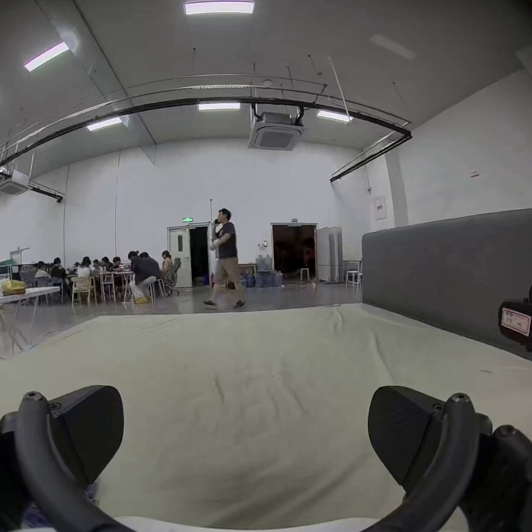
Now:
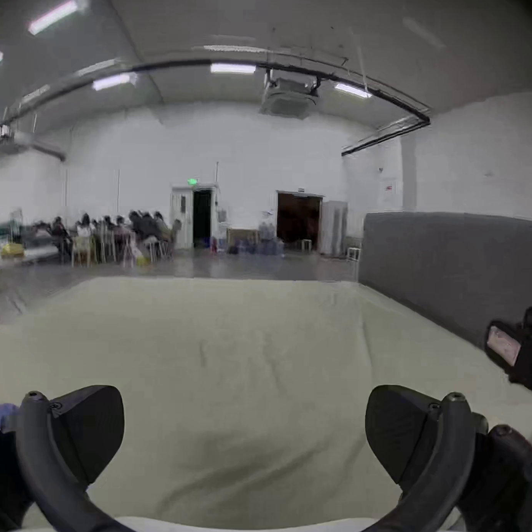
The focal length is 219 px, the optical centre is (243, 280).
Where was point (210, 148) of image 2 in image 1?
[203, 186]
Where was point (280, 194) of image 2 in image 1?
[274, 226]
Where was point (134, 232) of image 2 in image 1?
[133, 271]
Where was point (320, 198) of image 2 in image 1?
[314, 226]
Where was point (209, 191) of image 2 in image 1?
[204, 228]
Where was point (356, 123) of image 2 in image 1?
[340, 148]
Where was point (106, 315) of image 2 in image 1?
[110, 352]
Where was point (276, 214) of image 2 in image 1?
[272, 246]
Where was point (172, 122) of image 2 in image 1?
[165, 161]
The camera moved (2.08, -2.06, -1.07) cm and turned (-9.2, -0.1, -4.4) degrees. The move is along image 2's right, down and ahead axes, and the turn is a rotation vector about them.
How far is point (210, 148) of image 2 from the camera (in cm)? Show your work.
Match in image 1: (203, 186)
Lens distortion: too large to triangulate
Depth: about 626.3 cm
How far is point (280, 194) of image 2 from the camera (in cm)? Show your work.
Match in image 1: (274, 226)
Lens distortion: too large to triangulate
Depth: about 699.1 cm
